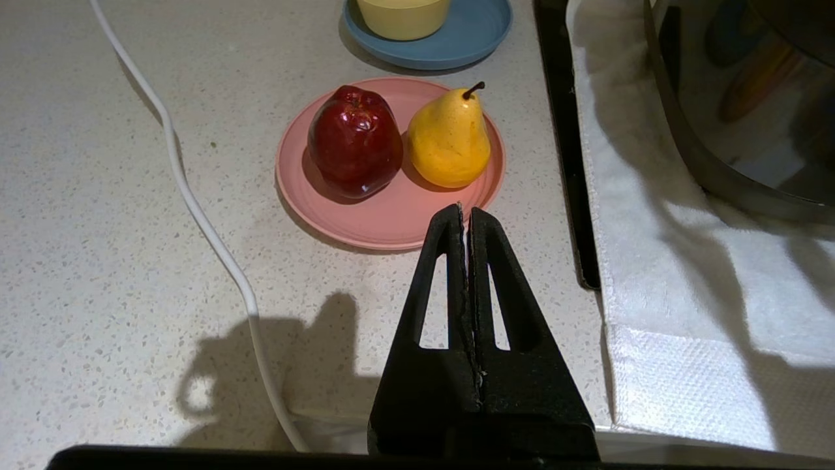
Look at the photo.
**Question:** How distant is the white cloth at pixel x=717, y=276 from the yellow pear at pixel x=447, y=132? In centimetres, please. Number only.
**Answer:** 22.9

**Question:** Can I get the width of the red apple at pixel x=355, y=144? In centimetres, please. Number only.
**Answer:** 6.5

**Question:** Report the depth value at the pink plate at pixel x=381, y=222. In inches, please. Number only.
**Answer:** 13.1

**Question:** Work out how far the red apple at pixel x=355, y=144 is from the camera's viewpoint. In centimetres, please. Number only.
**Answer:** 28.8

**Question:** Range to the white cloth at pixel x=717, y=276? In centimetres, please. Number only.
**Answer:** 31.4

